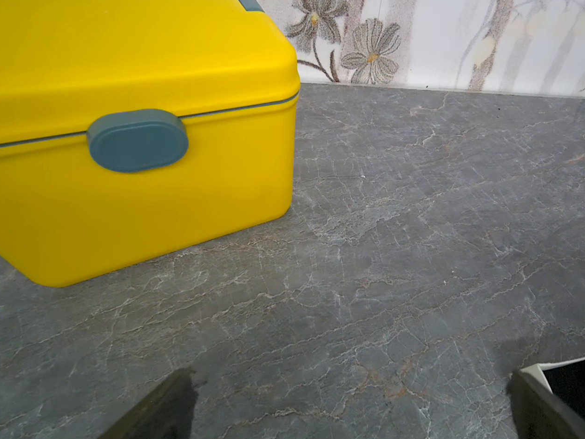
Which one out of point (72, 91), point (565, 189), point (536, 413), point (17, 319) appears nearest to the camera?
point (536, 413)

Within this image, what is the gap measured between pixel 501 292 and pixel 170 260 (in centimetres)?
29.8

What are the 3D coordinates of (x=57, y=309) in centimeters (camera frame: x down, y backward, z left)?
(6.0, -26.5, 16.5)

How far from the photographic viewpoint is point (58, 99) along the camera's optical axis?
0.575ft

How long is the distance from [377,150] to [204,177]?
22.6 centimetres

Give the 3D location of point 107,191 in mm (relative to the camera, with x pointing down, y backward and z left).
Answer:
(-17, -221, 113)

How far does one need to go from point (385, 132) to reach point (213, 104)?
269 mm

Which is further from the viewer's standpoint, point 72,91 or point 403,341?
point 403,341

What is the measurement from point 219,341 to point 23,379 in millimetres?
116

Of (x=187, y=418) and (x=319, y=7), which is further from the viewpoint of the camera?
(x=319, y=7)

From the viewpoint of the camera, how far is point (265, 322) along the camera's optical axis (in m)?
0.26

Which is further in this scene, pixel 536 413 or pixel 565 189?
pixel 565 189

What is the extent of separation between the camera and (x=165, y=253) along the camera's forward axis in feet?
0.94

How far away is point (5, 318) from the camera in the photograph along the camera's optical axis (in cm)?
26.1

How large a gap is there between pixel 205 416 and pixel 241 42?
8.92 inches

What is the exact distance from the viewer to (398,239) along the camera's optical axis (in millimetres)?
301

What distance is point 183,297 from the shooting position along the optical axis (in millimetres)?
268

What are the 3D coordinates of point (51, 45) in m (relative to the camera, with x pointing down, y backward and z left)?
(-0.087, -0.189, 0.125)

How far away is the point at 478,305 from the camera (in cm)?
26.0

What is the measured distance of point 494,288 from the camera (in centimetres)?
27.0

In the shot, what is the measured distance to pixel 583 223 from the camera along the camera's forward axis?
0.32m

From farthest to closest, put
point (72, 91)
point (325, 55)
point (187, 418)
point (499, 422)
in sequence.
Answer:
point (325, 55) → point (499, 422) → point (72, 91) → point (187, 418)

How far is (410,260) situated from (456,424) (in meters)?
0.13
